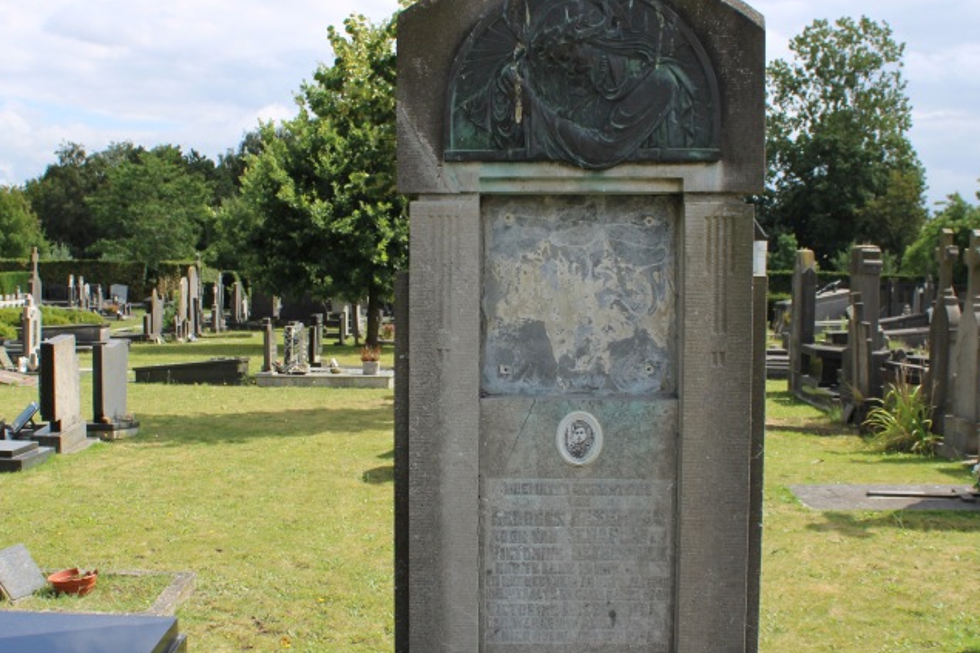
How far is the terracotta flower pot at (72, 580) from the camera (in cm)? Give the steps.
Edges: (47, 579), (96, 583)
True size ≈ 33.3 cm
Size in the image = sqrt((96 - 47)^2 + (583 - 579)^2) = 49 px
Focal length ≈ 1140 px
Distance from the camera = focal length * true size / size in the image = 1140 * 33.3 / 49 = 774.7 cm
